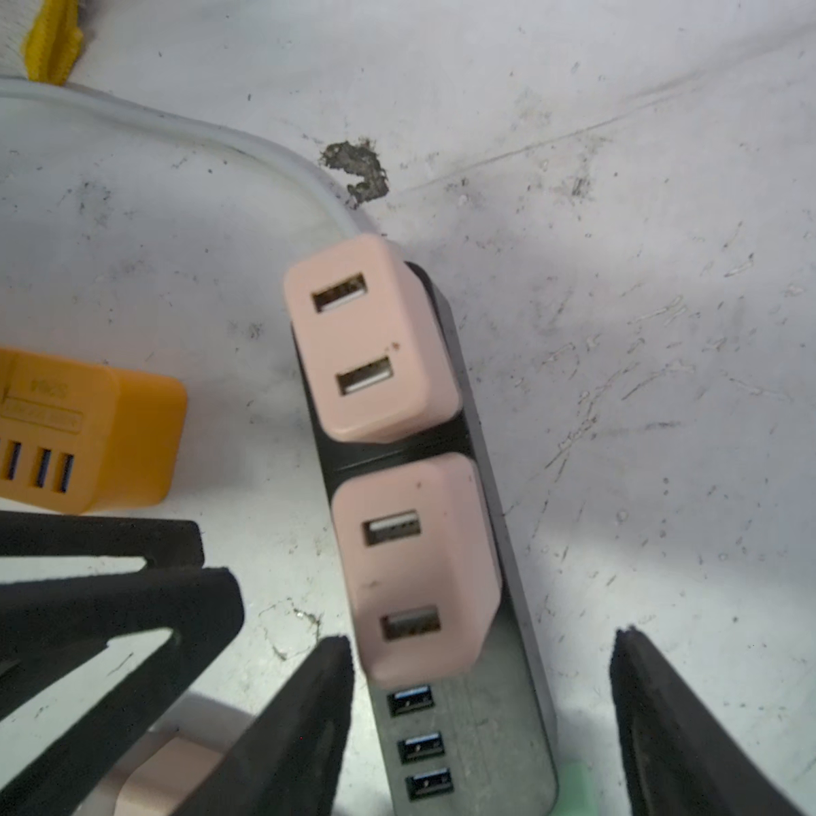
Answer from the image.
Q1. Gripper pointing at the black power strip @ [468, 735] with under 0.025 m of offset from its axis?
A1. no

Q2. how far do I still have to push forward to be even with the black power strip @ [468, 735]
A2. About 1.5 cm along the axis.

